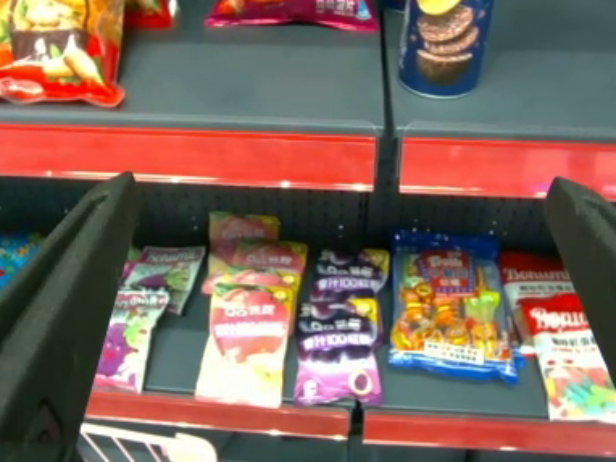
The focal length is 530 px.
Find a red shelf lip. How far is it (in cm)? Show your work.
Location: (200, 157)
Edges: (82, 177), (84, 126)
Size in pixels = sqrt((84 - 82)**2 + (177 - 126)**2) = 51 px
True size ~ 4.0 cm
Depth = focal length * true size / size in pixels = 530 * 4.0 / 51 = 41.6 cm
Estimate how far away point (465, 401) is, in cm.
66.5
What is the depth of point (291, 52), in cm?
49.1
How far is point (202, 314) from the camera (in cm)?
75.9
